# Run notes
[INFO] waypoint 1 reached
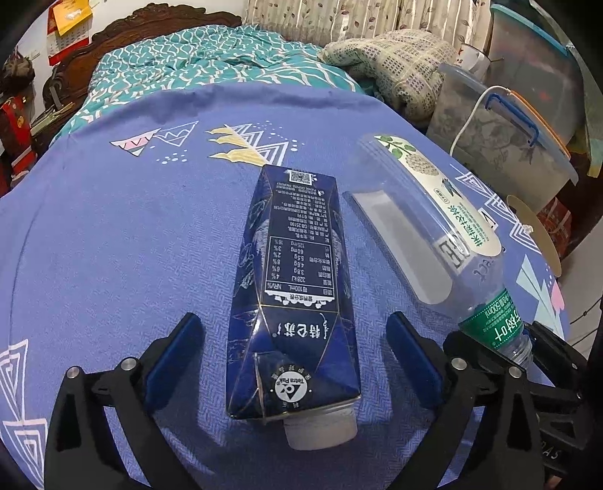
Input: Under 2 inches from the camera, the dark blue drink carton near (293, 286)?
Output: no
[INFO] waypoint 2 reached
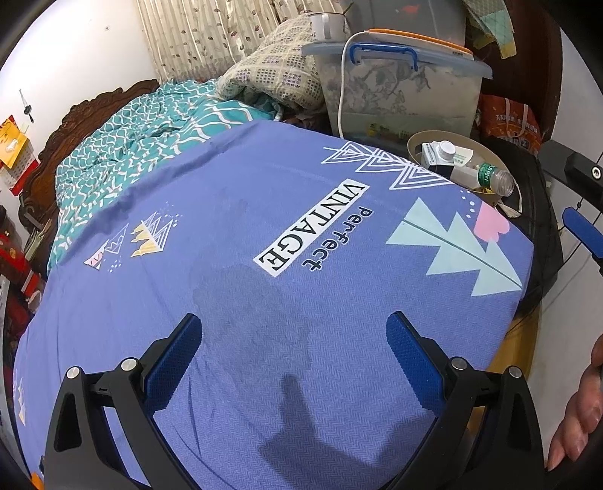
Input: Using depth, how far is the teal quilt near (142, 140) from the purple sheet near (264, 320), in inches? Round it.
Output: 47
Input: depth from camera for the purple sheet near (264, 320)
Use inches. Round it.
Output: 8
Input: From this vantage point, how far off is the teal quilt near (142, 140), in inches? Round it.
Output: 34
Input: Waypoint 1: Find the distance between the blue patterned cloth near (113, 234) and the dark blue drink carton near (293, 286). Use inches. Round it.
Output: 6
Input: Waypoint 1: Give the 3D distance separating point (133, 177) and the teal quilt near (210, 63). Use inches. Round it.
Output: 35
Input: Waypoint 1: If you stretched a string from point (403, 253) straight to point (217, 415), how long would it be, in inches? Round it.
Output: 6
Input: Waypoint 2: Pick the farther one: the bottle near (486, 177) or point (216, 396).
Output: bottle near (486, 177)
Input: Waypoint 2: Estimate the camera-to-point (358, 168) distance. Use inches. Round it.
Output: 12
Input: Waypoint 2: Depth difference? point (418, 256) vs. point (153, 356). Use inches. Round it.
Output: 5
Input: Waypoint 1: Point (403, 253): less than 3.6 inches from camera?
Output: no
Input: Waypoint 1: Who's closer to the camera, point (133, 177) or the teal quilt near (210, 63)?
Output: point (133, 177)
